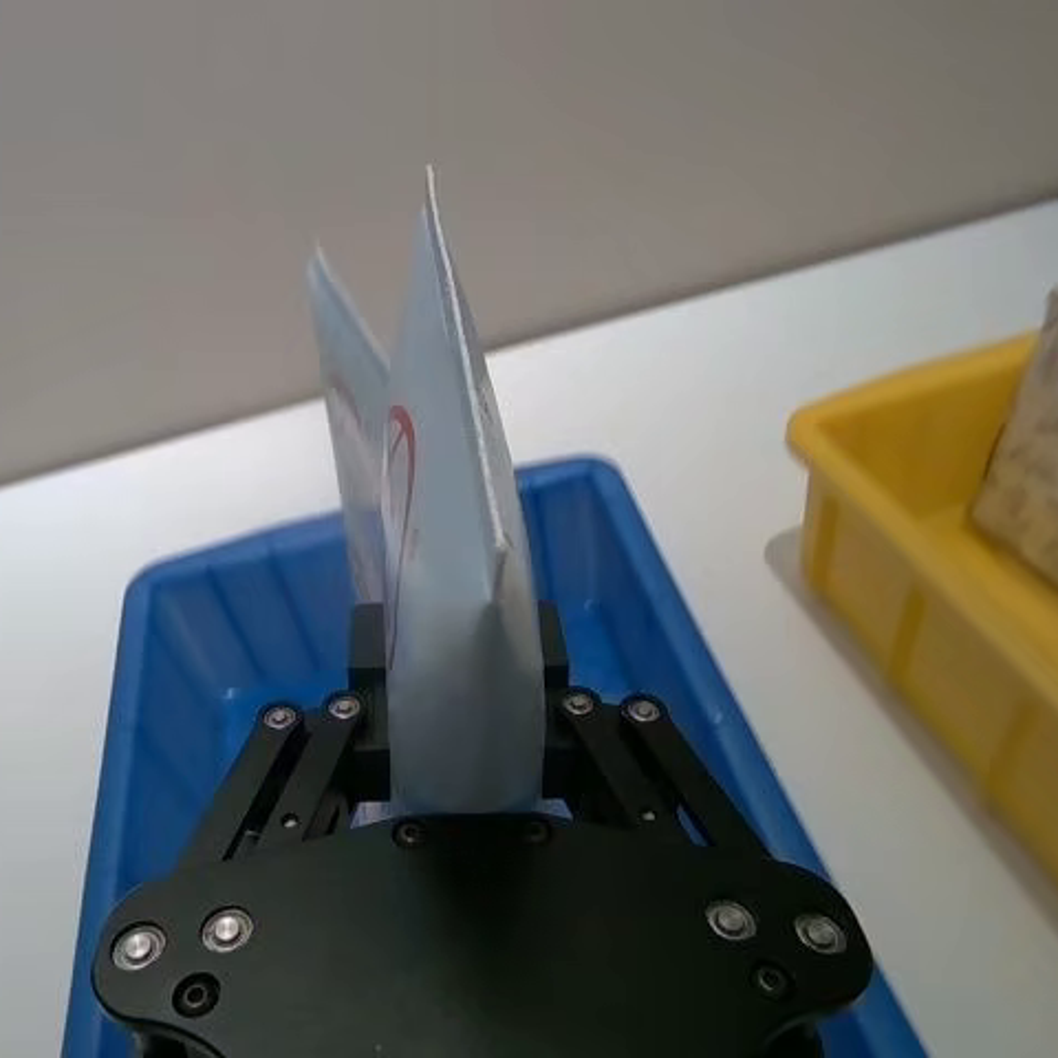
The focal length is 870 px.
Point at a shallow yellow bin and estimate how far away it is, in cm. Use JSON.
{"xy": [1010, 671], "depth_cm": 22.5}
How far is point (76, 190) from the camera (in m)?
0.38
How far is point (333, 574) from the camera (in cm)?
31.8
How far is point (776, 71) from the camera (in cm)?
42.9
